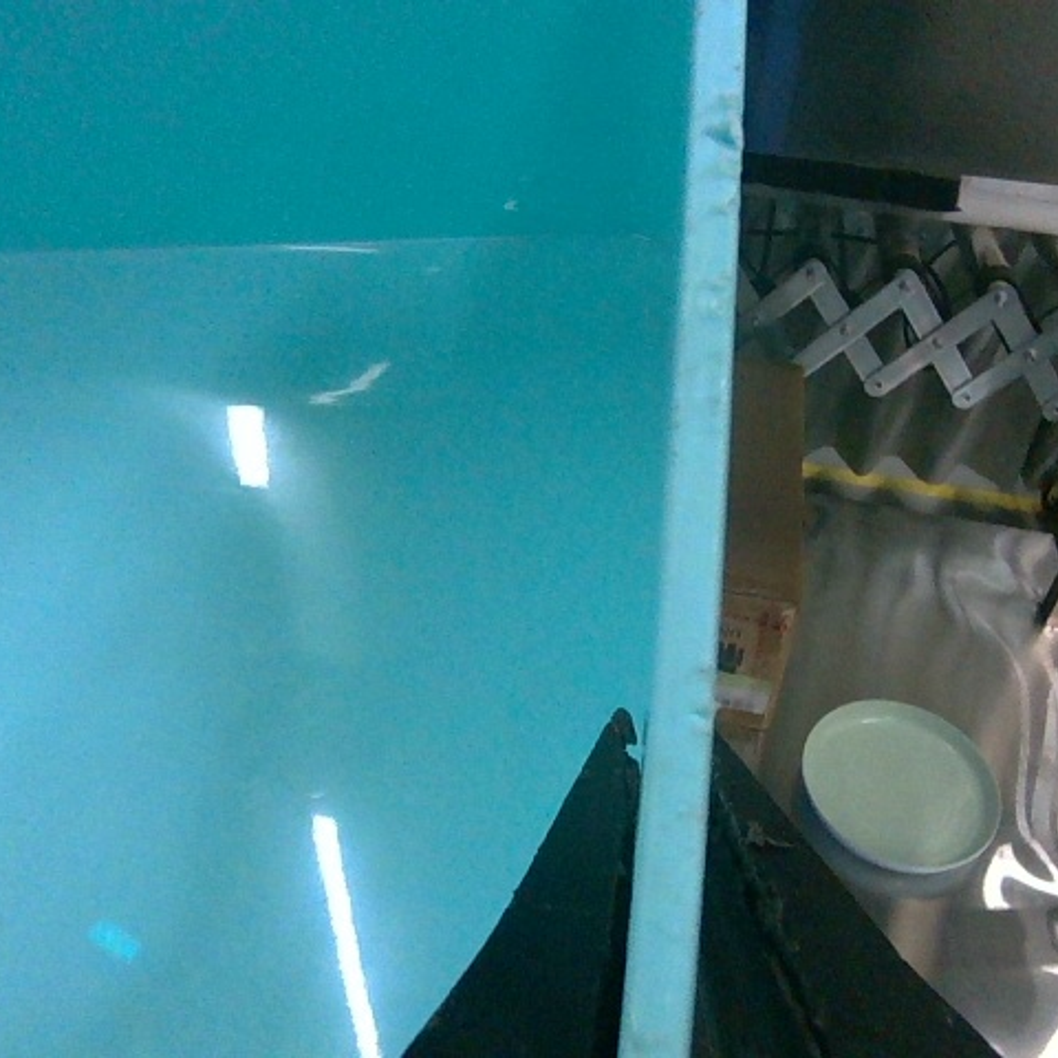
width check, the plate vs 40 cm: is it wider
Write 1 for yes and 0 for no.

0

